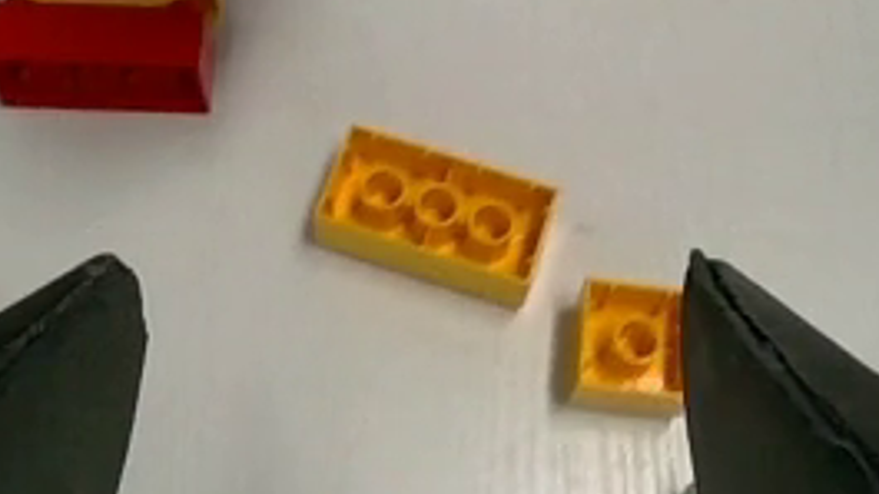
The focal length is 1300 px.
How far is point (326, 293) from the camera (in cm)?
37.8
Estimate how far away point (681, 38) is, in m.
0.43
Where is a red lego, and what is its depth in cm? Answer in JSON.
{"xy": [54, 58], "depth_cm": 37.2}
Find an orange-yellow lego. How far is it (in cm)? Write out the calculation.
Pixel: (439, 217)
Edge pixels: (328, 180), (542, 251)
Size in pixels = √((542 − 328)² + (251 − 180)²) = 225 px
Actual size ≈ 6.5 cm
Depth = focal length × actual size / size in pixels = 1300 × 6.5 / 225 = 37.6 cm
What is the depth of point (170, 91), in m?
0.39
